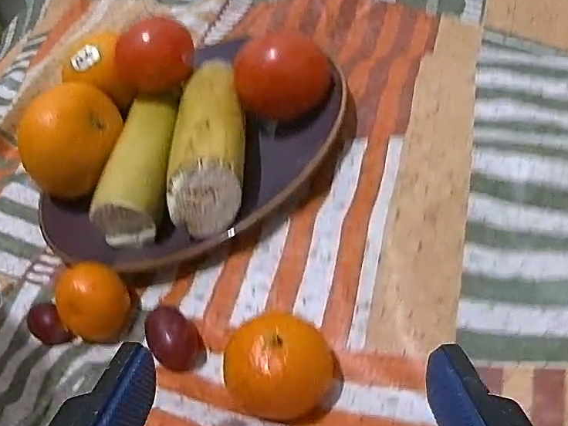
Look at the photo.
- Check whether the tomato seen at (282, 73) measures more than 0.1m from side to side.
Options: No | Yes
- No
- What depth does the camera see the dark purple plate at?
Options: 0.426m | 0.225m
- 0.225m
